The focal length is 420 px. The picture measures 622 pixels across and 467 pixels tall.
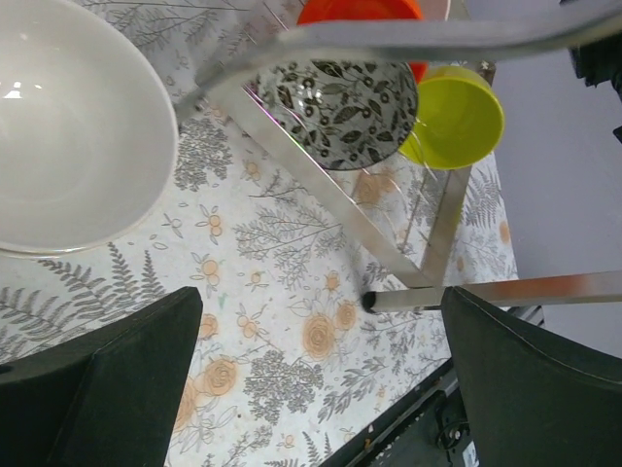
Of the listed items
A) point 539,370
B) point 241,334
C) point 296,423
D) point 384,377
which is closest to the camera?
point 539,370

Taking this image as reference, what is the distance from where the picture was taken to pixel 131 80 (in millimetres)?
216

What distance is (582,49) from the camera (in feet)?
1.44

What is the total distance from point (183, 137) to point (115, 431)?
0.26 meters

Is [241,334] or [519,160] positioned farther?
[519,160]

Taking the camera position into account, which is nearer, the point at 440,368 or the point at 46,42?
the point at 46,42

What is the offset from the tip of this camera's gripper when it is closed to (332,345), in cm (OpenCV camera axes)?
(1.7, 8.7, 24.9)

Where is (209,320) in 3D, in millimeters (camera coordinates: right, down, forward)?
(-76, 65, 316)

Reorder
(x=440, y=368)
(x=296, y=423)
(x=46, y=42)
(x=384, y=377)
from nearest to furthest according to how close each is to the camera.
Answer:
(x=46, y=42) < (x=296, y=423) < (x=384, y=377) < (x=440, y=368)

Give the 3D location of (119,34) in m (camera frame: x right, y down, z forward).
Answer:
(-0.092, -0.096, 0.205)

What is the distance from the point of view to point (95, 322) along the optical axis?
0.866 ft

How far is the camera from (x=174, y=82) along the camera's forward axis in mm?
321

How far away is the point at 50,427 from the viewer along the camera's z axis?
6.9cm

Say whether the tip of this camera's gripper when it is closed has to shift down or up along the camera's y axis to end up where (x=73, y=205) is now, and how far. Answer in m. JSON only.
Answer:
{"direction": "up", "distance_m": 0.035}

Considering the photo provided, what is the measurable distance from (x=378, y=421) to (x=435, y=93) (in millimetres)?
339

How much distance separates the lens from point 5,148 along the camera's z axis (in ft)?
0.71

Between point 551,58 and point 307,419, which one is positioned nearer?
point 307,419

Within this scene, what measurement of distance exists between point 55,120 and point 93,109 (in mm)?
21

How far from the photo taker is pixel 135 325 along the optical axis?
104 millimetres

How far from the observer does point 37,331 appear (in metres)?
0.24

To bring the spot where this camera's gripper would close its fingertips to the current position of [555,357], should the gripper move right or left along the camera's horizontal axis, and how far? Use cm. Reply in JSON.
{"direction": "right", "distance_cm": 4.4}

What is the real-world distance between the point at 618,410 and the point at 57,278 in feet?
0.91

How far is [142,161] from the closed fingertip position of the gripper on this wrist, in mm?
132

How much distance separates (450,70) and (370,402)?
0.33 meters

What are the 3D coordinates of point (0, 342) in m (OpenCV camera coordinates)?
(-0.168, 0.059, 0.231)

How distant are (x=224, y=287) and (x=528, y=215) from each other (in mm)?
643

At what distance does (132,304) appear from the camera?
28.0 centimetres
